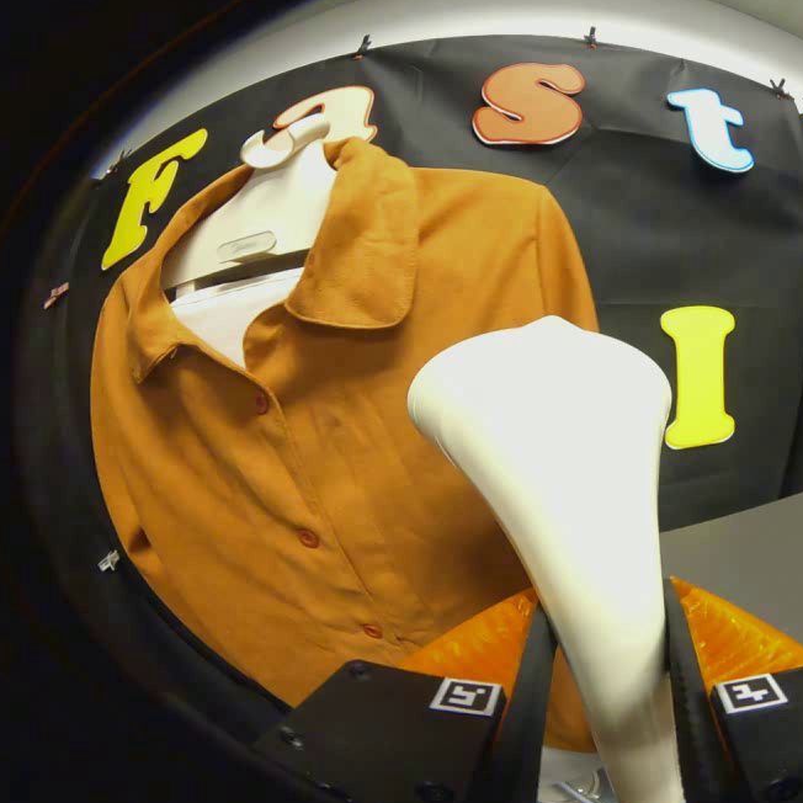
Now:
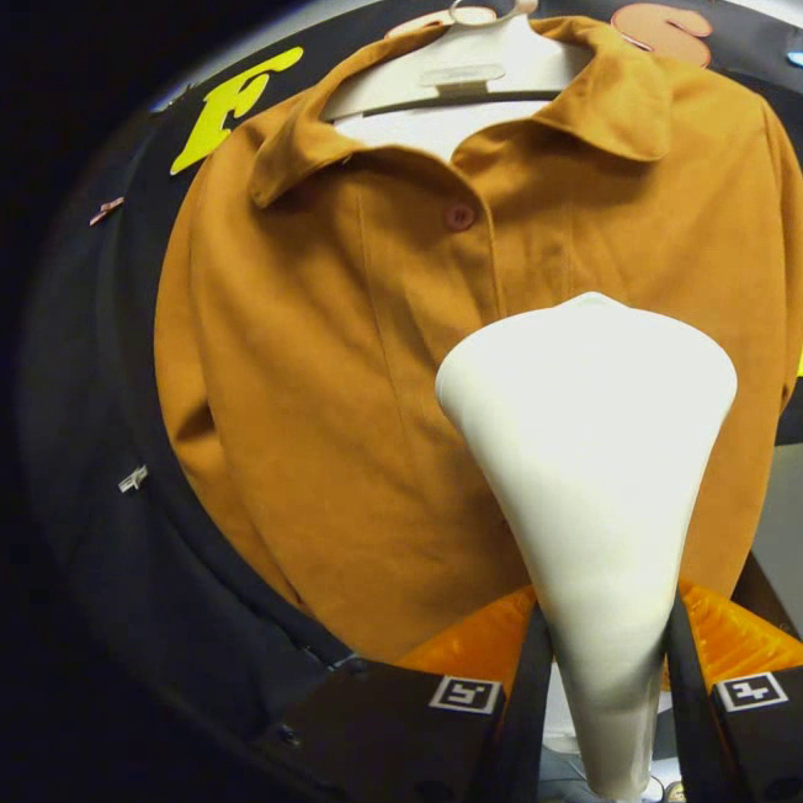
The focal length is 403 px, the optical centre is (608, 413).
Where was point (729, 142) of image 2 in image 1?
[486, 269]
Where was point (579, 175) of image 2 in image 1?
[337, 350]
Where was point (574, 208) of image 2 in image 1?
[341, 382]
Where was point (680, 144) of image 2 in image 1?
[428, 291]
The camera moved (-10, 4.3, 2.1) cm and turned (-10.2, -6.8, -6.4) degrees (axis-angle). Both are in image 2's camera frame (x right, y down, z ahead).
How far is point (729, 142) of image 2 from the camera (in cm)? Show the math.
In image 1: (486, 269)
Lens distortion: too large to triangulate
Depth: about 16.8 cm
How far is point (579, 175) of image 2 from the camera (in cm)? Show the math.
In image 1: (337, 350)
Lens distortion: too large to triangulate
Depth: about 15.5 cm
